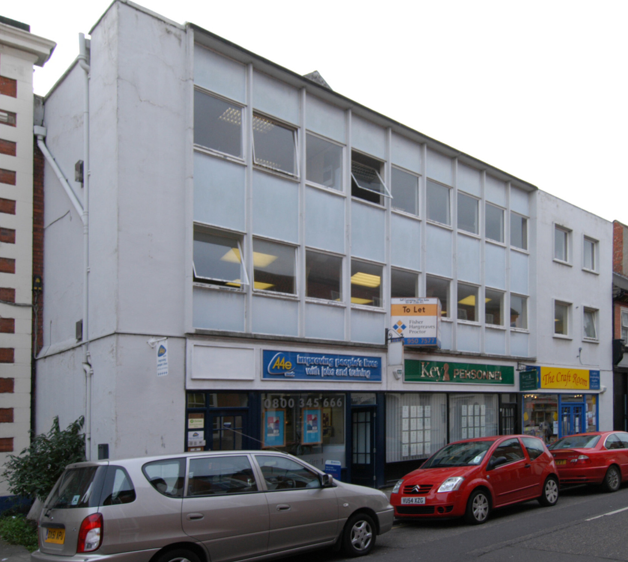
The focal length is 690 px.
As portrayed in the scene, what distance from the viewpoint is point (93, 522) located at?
23.8ft

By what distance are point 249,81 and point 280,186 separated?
230 centimetres

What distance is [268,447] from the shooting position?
555 inches

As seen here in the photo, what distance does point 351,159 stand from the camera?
17.1 m

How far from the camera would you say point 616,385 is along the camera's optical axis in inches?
1070

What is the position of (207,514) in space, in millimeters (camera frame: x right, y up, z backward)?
(-1212, -2657, -7966)

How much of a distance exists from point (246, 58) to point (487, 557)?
10678mm

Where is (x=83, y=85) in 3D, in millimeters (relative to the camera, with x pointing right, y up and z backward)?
(-4596, 3901, -13836)

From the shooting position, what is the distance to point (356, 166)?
57.3 ft

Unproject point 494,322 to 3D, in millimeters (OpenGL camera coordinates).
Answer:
(5507, -1263, -21163)

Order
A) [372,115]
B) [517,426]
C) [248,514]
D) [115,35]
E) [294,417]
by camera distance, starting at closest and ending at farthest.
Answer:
[248,514], [115,35], [294,417], [372,115], [517,426]

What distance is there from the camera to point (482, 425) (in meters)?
20.5

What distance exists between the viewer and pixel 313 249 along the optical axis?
51.4 ft

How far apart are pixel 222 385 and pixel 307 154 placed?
5933mm

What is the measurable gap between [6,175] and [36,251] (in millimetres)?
1726

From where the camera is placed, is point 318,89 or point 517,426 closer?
point 318,89

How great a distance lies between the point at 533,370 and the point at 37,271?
14.6 m

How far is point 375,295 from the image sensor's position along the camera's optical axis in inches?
679

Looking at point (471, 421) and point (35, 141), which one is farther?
point (471, 421)

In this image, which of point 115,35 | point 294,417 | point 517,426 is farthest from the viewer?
point 517,426

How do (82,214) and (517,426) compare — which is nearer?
(82,214)

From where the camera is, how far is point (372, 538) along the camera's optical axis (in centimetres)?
970

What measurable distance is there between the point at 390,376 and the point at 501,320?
5.95m
